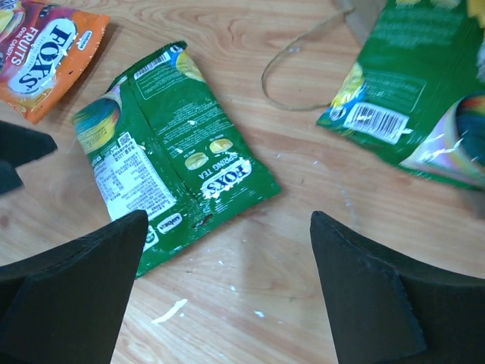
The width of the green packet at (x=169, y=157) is 12 centimetres.
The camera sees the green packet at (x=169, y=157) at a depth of 23 centimetres.
